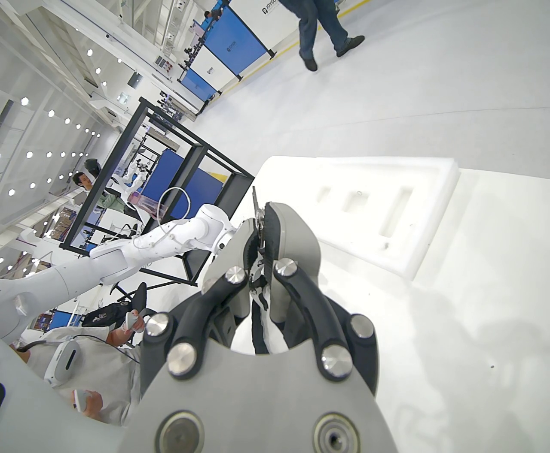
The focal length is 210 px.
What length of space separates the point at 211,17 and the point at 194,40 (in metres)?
0.728

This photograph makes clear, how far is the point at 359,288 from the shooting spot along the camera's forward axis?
1.227ft

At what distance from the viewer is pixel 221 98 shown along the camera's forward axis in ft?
16.490

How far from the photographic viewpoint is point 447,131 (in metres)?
0.932

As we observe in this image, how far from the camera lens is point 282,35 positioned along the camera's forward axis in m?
3.355

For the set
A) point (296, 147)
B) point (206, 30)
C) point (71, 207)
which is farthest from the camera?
point (71, 207)

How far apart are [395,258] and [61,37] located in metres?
6.656

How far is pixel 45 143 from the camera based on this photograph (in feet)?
15.317

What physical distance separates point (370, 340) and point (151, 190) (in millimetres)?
2208

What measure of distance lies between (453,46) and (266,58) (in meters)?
3.769

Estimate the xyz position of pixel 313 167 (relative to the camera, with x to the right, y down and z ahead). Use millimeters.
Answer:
(128, -132, 561)

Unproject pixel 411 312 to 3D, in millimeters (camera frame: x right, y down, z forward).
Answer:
(227, 152, 300)

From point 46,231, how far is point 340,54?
672.9 cm

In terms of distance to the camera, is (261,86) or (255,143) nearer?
(255,143)

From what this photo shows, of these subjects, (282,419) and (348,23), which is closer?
(282,419)

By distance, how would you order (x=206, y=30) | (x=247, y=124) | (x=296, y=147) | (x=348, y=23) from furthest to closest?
(x=206, y=30)
(x=247, y=124)
(x=348, y=23)
(x=296, y=147)

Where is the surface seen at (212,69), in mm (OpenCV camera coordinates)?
(-1264, -3426, 4682)

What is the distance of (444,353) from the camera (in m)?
0.250

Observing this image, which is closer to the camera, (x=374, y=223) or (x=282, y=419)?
(x=282, y=419)

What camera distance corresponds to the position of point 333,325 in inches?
2.55

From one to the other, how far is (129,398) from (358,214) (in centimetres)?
104.8

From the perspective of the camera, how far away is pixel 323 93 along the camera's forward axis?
1.889 metres

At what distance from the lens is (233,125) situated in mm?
3444
